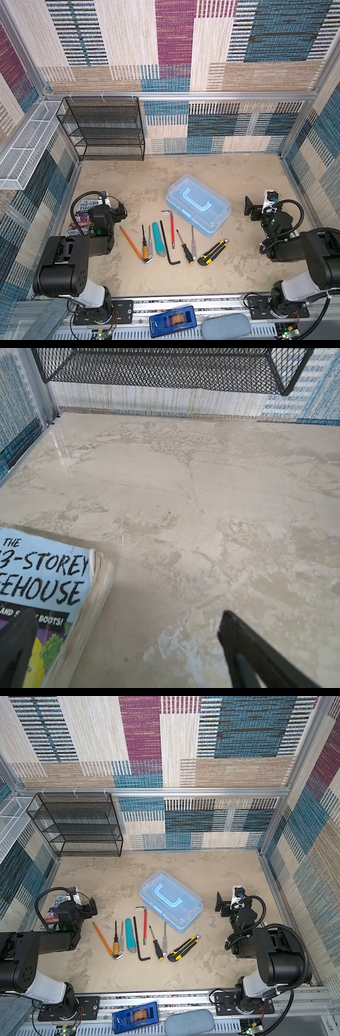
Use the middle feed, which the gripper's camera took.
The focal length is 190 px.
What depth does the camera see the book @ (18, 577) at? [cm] Roughly 13.3 cm.
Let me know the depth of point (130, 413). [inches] Roughly 14.6 in.
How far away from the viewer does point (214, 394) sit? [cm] Roughly 38.1 cm.
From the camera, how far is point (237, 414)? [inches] Roughly 16.0 in.
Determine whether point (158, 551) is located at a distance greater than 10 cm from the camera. Yes.
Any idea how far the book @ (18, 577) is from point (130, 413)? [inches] Roughly 13.5 in.
